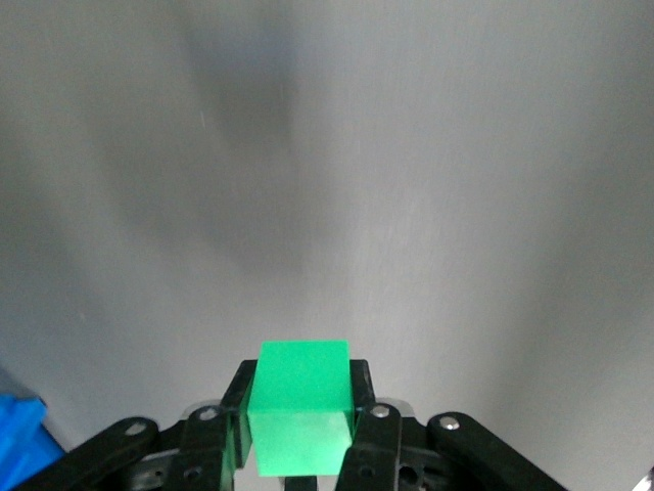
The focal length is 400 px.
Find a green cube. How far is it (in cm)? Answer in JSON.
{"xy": [300, 409], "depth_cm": 12.4}
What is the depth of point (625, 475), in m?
0.44
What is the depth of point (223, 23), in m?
0.19
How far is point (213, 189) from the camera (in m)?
0.24
